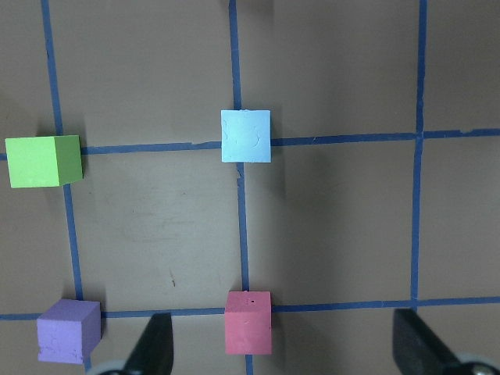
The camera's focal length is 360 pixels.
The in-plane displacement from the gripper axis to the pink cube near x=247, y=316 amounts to 1.9 cm left and 14.3 cm down.
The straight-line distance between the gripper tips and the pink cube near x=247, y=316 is 33.5 cm.
